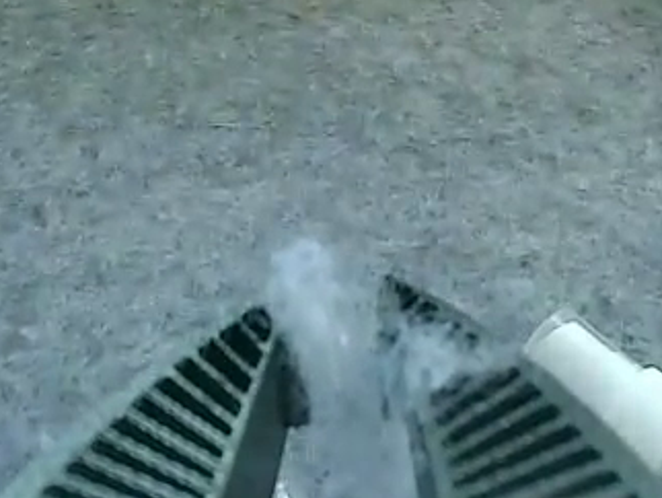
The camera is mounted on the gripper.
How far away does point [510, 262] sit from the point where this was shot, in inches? 10
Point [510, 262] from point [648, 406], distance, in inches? 2
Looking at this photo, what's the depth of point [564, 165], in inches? 11
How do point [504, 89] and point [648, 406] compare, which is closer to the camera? point [648, 406]
